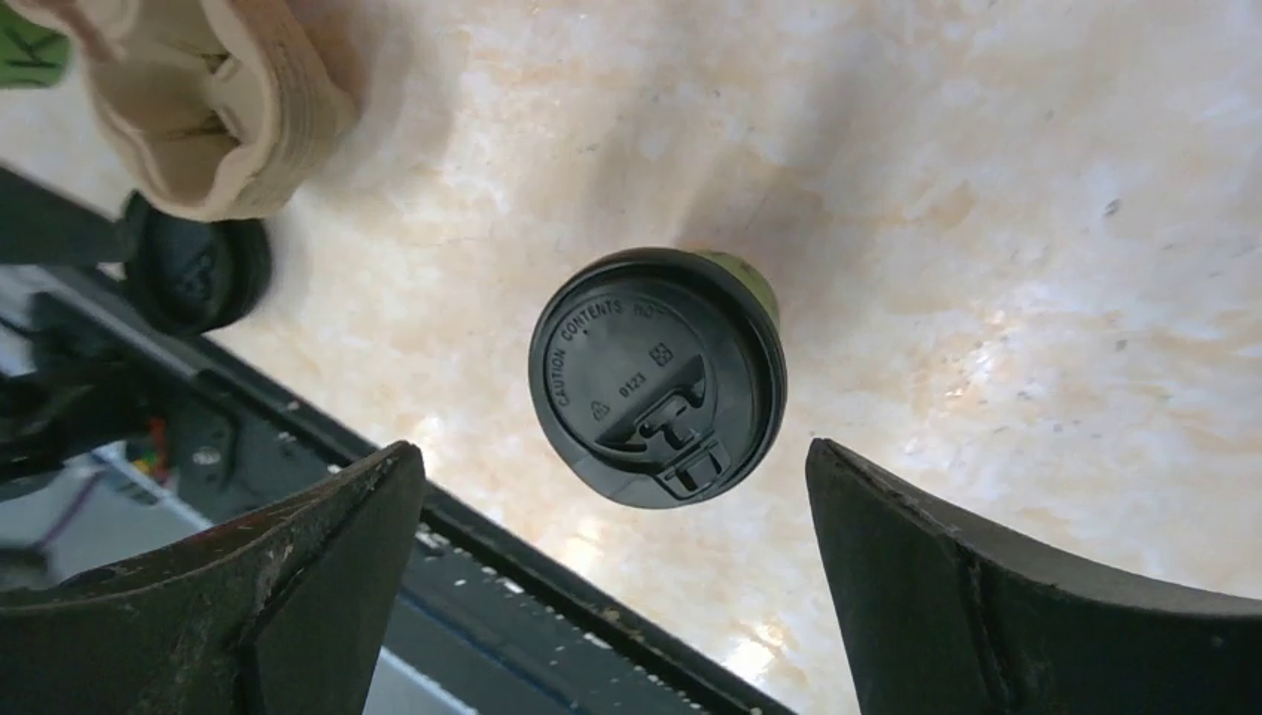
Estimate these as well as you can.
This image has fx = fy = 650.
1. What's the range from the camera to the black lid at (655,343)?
approx. 205 mm
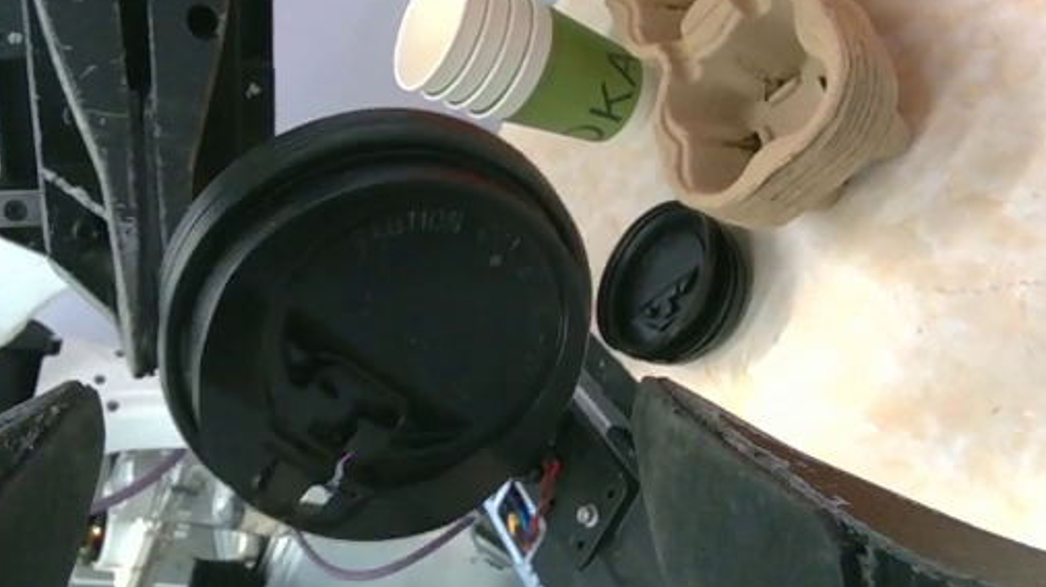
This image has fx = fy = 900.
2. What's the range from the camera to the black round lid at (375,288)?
approx. 150 mm
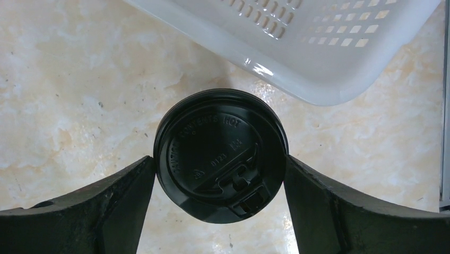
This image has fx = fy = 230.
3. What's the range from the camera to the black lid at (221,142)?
approx. 135 mm
